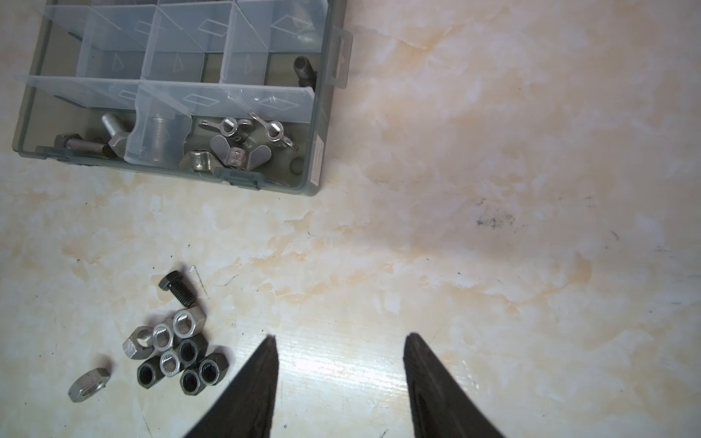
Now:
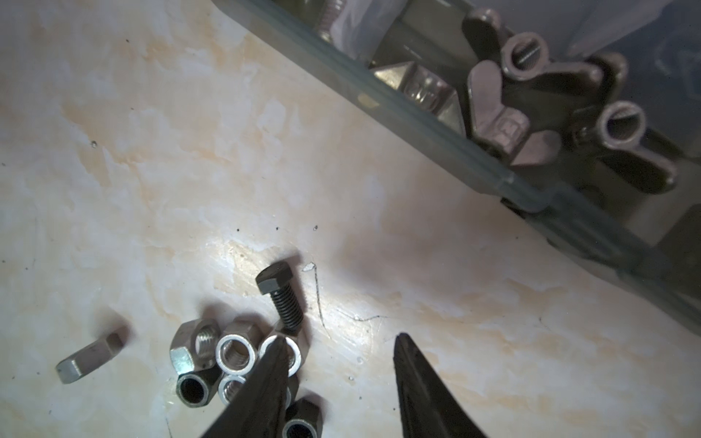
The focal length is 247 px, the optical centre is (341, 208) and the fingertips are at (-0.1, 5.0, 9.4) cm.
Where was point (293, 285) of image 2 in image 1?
[185, 282]
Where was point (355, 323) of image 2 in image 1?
[224, 288]
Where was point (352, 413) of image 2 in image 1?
[242, 346]
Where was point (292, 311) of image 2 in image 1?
[184, 295]
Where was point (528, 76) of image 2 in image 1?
[232, 132]
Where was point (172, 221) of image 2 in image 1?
[121, 281]
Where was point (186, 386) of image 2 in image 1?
[142, 374]
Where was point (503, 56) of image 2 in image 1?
[221, 130]
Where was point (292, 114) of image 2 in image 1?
[163, 197]
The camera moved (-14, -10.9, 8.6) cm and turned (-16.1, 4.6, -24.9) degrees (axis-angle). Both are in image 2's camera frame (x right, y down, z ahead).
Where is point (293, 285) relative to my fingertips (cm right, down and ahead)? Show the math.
In image 1: (185, 282)
Lens distortion: small
Corrected for the turn = (185, 282) rotated by (16.1, -4.6, 24.9) degrees = (154, 135)
Disparity in y = 135 − 285 = -150 px
Pixels from centre = 135 − 208 = -73 px
Depth = (focal length × move down − pixels from centre × move ahead) ÷ disparity = (247 × (-10.9) − (-73) × 8.6) ÷ (-150) = (-2692.3 − (-627.8)) ÷ (-150) = -2064.5 ÷ (-150) = 13.8 cm
Right of the camera ≈ -2.7 cm
Down from the camera ≈ 4.0 cm
Offset = (right, down, depth) − fingertips = (-2.7, 4.0, 13.8) − (-0.1, 5.0, 9.4) = (-2.6, -1.0, 4.4) cm
Between the fingers? no
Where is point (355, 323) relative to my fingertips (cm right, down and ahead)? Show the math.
In image 1: (224, 288)
Lens distortion: small
Corrected for the turn = (224, 288) rotated by (16.1, -4.6, 24.9) degrees = (193, 159)
Disparity in y = 159 − 323 = -164 px
Pixels from centre = 159 − 208 = -49 px
Depth = (focal length × move down − pixels from centre × move ahead) ÷ disparity = (247 × (-10.9) − (-49) × 8.6) ÷ (-164) = (-2692.3 − (-421.4)) ÷ (-164) = -2270.9 ÷ (-164) = 13.8 cm
Right of the camera ≈ 0.8 cm
Down from the camera ≈ 6.0 cm
Offset = (right, down, depth) − fingertips = (0.8, 6.0, 13.8) − (-0.1, 5.0, 9.4) = (0.9, 1.0, 4.4) cm
Between the fingers? no
